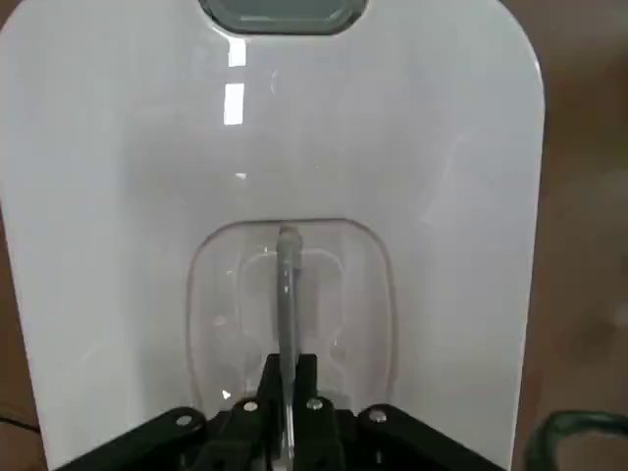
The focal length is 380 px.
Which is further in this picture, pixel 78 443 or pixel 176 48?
pixel 78 443

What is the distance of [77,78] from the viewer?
136 millimetres

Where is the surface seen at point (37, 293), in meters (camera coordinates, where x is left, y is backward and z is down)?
(0.109, -0.147, 0.022)

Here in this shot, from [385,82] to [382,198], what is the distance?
0.149 feet

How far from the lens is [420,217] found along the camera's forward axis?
16.0cm

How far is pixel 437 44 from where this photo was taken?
0.482 ft

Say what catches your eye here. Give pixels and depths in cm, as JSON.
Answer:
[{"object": "glossy white lid", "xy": [431, 129], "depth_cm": 15.2}]

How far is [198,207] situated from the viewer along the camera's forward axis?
0.153 m

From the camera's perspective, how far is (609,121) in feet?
1.629

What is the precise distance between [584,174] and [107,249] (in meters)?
0.581

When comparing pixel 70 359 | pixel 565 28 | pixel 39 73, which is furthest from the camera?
pixel 565 28

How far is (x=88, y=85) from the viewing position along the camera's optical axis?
137 millimetres

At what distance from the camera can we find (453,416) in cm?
18.4

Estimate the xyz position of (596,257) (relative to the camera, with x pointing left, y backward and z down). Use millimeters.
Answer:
(-405, -544, 29)

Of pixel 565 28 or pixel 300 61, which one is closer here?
pixel 300 61

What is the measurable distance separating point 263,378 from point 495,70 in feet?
0.484

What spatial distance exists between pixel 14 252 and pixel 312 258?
11.6cm

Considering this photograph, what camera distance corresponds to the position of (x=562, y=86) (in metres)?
0.476
